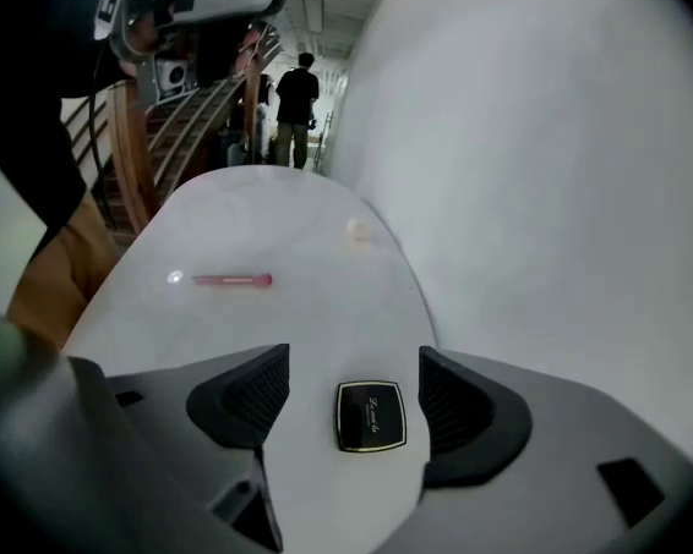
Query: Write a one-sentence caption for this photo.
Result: A gripper reaches over a white tabletop holding a few small items, with a staircase and a person in the background.
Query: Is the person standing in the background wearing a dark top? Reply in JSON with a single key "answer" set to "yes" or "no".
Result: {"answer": "yes"}
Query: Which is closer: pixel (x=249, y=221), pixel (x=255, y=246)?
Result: Pixel (x=255, y=246).
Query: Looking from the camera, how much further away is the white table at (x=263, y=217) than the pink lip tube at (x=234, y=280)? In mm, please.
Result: Roughly 129 mm.
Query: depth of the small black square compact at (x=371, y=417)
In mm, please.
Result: Somewhere near 149 mm.
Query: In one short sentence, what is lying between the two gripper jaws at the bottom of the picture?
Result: It is a small black square case with a gold-coloured border and light lettering.
